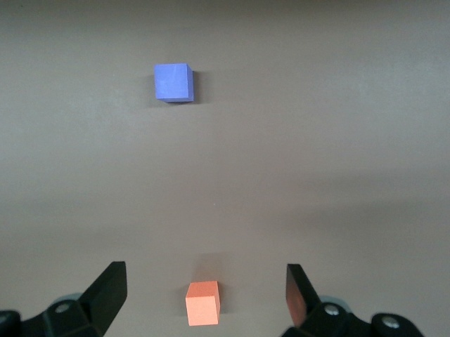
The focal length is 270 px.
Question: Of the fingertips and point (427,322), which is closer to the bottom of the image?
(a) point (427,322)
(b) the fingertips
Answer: a

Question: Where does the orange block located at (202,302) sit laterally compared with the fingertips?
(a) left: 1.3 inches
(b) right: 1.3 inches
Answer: a

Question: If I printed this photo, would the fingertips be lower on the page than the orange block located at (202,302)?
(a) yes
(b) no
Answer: b

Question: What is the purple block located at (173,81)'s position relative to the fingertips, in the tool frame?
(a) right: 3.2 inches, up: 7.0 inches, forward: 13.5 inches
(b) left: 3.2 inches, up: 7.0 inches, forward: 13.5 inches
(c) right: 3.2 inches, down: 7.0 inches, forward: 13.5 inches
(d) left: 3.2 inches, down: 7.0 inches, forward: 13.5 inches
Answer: b

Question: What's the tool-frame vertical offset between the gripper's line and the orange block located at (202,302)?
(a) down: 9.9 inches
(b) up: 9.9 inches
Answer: a

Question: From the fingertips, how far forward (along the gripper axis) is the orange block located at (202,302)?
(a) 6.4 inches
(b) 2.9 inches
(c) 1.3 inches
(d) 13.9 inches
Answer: d

